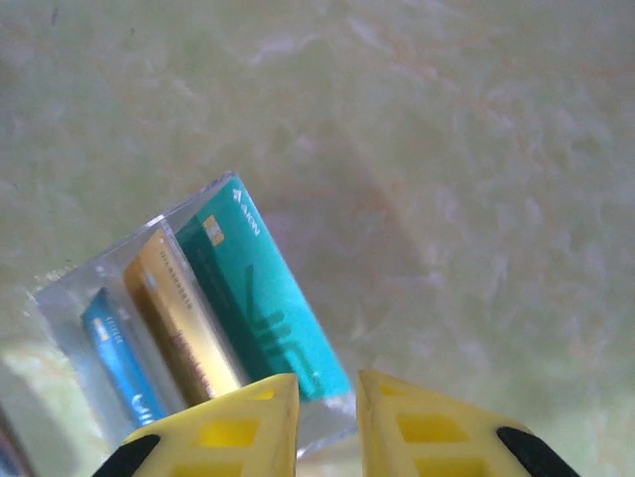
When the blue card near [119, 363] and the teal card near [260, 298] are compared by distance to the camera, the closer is the teal card.
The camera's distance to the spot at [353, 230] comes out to 20.2 centimetres.
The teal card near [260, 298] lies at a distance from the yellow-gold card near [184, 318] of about 3.3 centimetres.
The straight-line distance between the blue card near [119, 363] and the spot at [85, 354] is 2.8 centimetres.
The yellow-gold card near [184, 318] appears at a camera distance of 15.2 centimetres.
